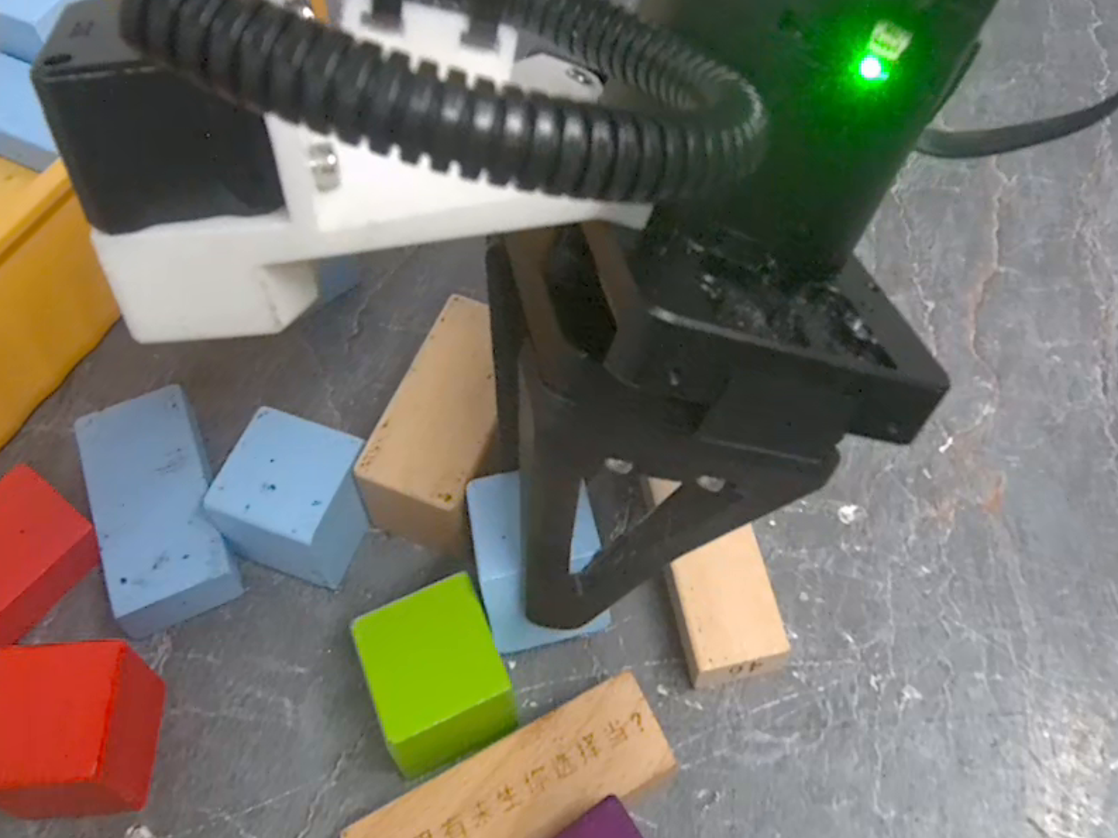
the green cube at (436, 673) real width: 2.9 centimetres.
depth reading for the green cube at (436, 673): 21.6 centimetres.
